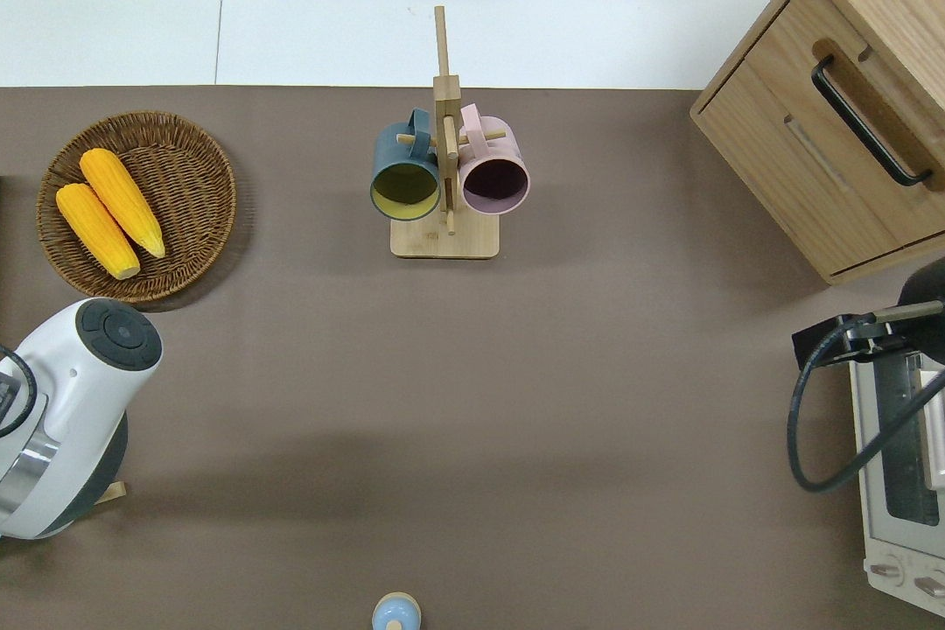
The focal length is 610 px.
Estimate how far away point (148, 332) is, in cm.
49.3
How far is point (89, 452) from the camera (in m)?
0.44
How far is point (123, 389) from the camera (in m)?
0.47
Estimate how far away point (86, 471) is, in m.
0.44
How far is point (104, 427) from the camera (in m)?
0.46
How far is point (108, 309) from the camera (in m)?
0.47
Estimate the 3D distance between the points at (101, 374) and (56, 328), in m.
0.05
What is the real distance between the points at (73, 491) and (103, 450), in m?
0.04
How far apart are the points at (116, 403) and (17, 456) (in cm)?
7.0
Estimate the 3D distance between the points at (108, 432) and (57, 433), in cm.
3.8
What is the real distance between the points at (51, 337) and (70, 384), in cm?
4.3
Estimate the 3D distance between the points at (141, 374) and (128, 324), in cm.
4.3
